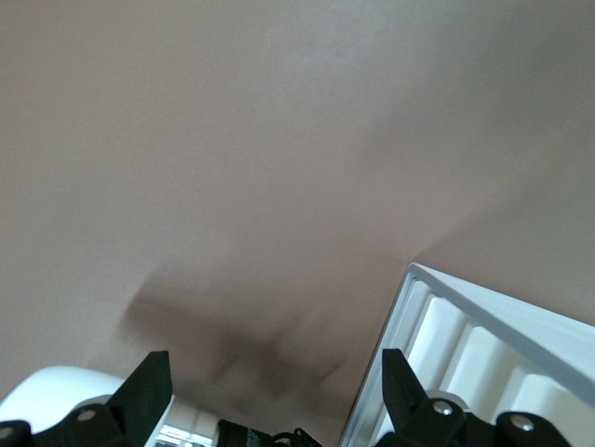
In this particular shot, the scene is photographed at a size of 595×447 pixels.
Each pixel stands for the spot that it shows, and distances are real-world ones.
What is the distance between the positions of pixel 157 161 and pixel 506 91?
15.80 inches

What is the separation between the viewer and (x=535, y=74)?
0.40 metres

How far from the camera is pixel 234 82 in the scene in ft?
1.30

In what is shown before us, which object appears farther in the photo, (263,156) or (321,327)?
(321,327)

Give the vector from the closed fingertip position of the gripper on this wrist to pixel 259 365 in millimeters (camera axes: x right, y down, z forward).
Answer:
(-38, 113, 279)

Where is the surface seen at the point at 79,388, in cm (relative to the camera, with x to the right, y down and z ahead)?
(-18.5, 13.7, 29.9)

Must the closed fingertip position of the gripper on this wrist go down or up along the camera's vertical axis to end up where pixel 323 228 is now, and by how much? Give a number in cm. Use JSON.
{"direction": "up", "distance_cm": 5.5}

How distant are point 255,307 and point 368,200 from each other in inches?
7.28

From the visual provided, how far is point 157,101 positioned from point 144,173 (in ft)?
0.27

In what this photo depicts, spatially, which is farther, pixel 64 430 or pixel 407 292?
pixel 407 292

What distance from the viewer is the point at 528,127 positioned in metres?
0.41

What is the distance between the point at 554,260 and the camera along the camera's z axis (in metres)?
0.43

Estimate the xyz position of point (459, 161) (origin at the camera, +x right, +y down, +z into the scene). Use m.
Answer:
(0.184, -0.073, 0.411)

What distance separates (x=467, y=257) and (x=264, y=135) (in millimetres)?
277

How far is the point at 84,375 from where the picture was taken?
12.55 inches

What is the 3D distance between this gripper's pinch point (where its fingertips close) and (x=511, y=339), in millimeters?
158

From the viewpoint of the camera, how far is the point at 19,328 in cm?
43.4

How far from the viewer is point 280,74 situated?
15.61 inches

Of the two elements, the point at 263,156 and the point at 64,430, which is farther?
the point at 263,156

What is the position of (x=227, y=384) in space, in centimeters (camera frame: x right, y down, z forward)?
(-9.0, 19.8, 44.6)

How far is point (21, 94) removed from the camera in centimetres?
39.6

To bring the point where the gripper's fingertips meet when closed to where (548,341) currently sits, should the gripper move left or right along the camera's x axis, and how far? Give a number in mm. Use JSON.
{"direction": "right", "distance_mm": 167}

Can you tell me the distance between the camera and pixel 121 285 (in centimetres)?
42.8

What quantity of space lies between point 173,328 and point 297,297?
15.5cm

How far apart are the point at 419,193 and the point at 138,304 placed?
0.36 m
